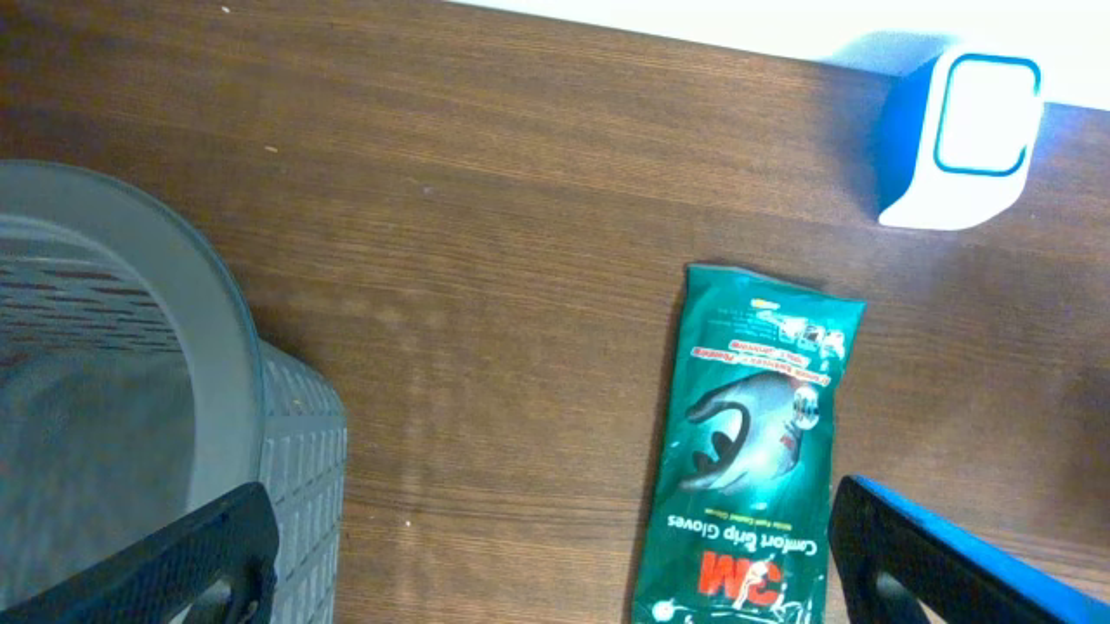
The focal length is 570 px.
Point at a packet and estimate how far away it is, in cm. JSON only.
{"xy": [734, 562], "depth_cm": 40.8}
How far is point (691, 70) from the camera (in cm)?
48.6
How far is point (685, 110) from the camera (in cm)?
48.1
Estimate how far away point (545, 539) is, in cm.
42.0
